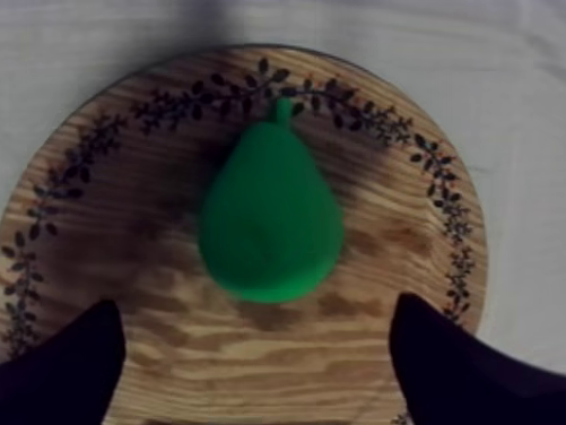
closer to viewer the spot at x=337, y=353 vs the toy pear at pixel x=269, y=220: toy pear at pixel x=269, y=220
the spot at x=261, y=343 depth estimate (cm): 24.7
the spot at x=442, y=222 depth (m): 0.248
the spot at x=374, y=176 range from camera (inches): 9.2
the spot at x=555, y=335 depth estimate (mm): 316
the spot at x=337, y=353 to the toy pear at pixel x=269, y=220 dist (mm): 127
